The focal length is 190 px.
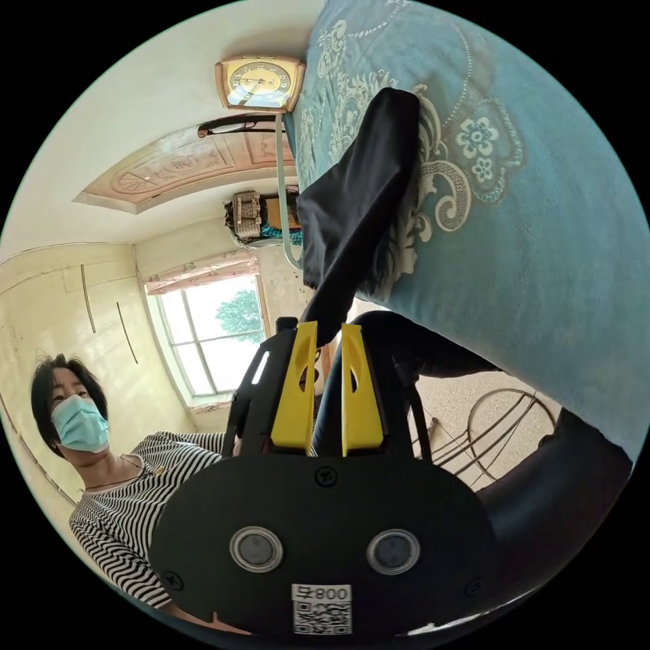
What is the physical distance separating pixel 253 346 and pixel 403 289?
4031 mm

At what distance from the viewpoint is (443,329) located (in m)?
0.17

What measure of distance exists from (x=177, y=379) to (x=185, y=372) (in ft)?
0.88

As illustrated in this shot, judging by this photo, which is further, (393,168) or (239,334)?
(239,334)

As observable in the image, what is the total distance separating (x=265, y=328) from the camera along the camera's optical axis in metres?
3.75

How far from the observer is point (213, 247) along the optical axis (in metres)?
3.00

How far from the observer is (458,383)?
0.83 metres

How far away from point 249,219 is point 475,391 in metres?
2.89

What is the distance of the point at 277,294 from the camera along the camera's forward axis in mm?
3558

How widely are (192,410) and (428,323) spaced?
5489 millimetres

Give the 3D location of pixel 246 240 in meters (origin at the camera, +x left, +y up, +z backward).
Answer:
(1.139, 1.335, -2.525)

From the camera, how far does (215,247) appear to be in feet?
9.86

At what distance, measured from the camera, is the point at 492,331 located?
0.12 metres

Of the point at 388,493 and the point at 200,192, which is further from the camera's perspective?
the point at 200,192

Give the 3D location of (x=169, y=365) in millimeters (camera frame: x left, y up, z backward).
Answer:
(3564, -817, -3512)

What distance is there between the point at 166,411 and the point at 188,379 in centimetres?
107.3

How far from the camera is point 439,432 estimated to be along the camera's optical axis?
0.99 meters

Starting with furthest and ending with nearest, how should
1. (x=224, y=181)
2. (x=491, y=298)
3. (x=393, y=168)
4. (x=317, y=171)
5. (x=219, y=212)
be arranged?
1. (x=219, y=212)
2. (x=224, y=181)
3. (x=317, y=171)
4. (x=393, y=168)
5. (x=491, y=298)

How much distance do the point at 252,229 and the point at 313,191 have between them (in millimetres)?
2417

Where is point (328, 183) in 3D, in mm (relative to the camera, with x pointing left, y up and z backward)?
(-11, 302, -322)

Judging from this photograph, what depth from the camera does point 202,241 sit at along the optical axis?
9.543ft

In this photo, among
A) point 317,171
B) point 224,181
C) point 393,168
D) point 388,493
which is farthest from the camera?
point 224,181
